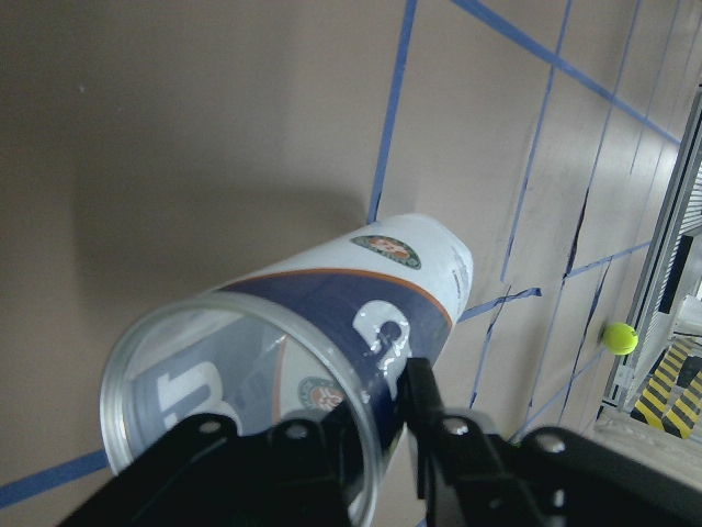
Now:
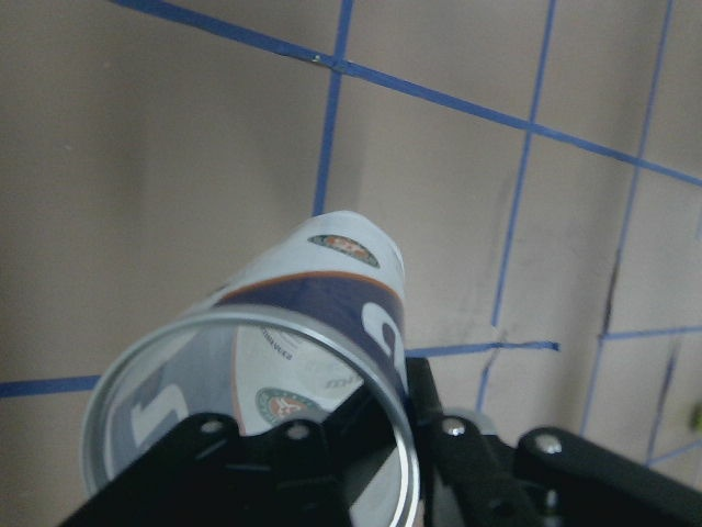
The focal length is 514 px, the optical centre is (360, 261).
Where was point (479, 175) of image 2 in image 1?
[514, 117]
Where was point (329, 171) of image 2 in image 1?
[396, 118]
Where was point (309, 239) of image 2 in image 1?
moved
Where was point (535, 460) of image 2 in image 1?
on the gripper
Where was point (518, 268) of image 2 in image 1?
[525, 218]
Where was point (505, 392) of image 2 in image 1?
[500, 344]
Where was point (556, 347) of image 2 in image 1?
[538, 292]
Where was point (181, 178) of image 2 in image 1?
[243, 134]
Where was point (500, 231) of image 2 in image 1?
[519, 179]
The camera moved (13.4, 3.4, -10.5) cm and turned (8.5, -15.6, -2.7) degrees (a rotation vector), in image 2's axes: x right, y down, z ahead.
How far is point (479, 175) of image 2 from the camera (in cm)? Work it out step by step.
In image 1: (514, 117)
Lens distortion: small
Without the rotation = (514, 117) rotated by (-8.5, 15.6, 2.7) degrees = (683, 195)
Parallax in x = 683 - 479 = 204 px
Pixels from centre = 683 - 360 = 323 px
Depth = (focal length * move right - pixels from centre * move ahead) / parallax = (514 * 13.4 - 323 * (-10.5)) / 204 = (6887.6 - (-3391.5)) / 204 = 10279.1 / 204 = 50.4 cm
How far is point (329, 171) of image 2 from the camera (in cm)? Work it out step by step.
In image 1: (396, 118)
Lens distortion: small
Without the rotation = (396, 118) rotated by (-8.5, 15.6, 2.7) degrees = (545, 197)
Parallax in x = 545 - 329 = 216 px
Pixels from centre = 545 - 360 = 185 px
Depth = (focal length * move right - pixels from centre * move ahead) / parallax = (514 * 13.4 - 185 * (-10.5)) / 216 = (6887.6 - (-1942.5)) / 216 = 8830.1 / 216 = 40.9 cm
